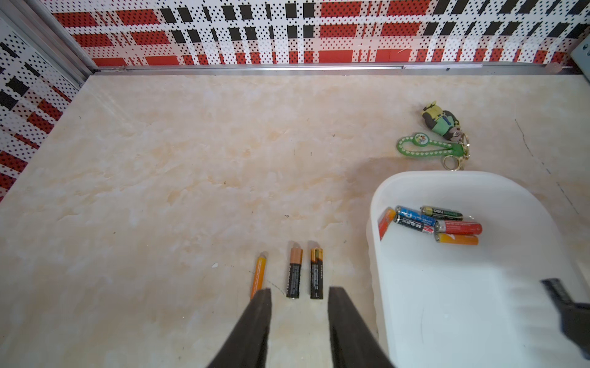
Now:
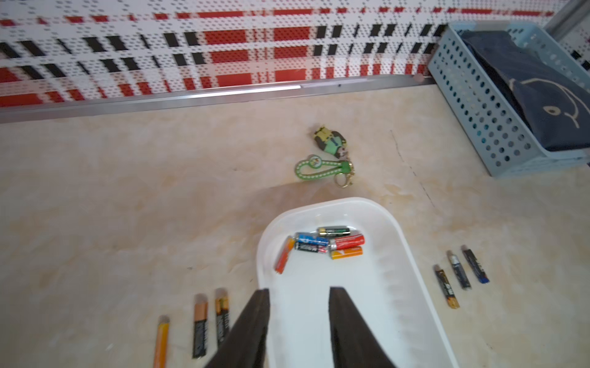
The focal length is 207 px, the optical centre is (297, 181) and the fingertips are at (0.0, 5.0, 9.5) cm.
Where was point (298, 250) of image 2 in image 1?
[399, 223]
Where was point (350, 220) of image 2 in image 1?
[466, 202]
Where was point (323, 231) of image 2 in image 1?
[429, 210]
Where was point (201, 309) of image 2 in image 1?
[298, 254]
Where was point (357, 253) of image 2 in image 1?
[470, 242]
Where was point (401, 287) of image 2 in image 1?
[530, 292]
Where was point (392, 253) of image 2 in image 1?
[524, 250]
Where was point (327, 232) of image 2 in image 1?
[434, 212]
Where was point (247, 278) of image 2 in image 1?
[341, 239]
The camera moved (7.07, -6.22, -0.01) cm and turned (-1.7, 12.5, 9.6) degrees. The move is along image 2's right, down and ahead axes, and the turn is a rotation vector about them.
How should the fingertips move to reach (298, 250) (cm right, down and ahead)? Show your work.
In image 1: (399, 223)
Lens distortion: small
Without the rotation = (399, 223) rotated by (1.7, -12.5, -9.6) degrees = (352, 201)
Shift in x = 352 − 298 = 54 px
Pixels from centre = 352 − 297 = 55 px
Depth = (focal length × move right − pixels from centre × move ahead) ÷ shift = (207 × 7.07 − 55 × (-0.01)) ÷ 54 = (1463.49 − (-0.55)) ÷ 54 = 1464.04 ÷ 54 = 27.1 cm
Right of the camera ≈ 0.2 cm
Down from the camera ≈ 8.4 cm
From the fingertips = (right, down, depth) − fingertips = (0.2, 8.4, 27.1) − (0.0, 5.0, 9.5) = (0.2, 3.4, 17.6) cm
Between the fingers? no
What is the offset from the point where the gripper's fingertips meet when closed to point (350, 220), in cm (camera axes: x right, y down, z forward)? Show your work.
In image 1: (466, 202)
Lens distortion: small
Without the rotation = (466, 202) rotated by (1.7, -12.5, -9.6) degrees = (402, 172)
Shift in x = 402 − 350 = 52 px
Pixels from centre = 402 − 297 = 105 px
Depth = (focal length × move right − pixels from centre × move ahead) ÷ shift = (207 × 7.07 − 105 × (-0.01)) ÷ 52 = (1463.49 − (-1.05)) ÷ 52 = 1464.54 ÷ 52 = 28.2 cm
Right of the camera ≈ 7.2 cm
Down from the camera ≈ 4.8 cm
From the fingertips = (right, down, depth) − fingertips = (7.2, 4.8, 28.2) − (0.0, 5.0, 9.5) = (7.2, -0.2, 18.7) cm
Between the fingers? no
